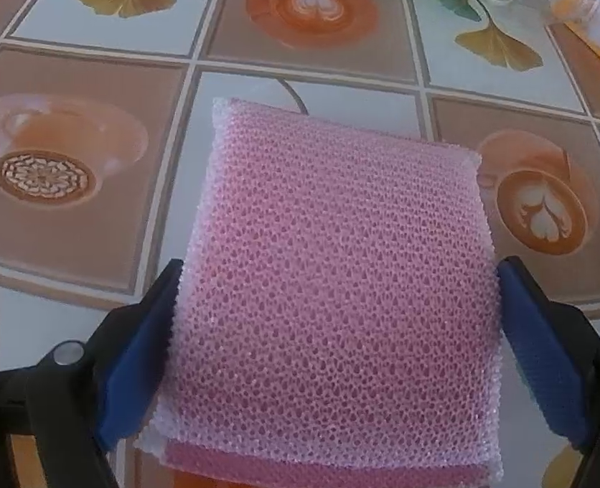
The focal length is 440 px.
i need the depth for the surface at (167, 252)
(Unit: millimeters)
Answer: 134 mm
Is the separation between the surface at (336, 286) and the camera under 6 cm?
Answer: no
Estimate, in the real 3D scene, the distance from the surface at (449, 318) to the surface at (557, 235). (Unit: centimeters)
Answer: 8.4 cm
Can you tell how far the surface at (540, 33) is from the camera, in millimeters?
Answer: 213 mm
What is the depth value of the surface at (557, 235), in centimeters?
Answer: 15.3 cm
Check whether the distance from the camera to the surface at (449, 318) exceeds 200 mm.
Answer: no
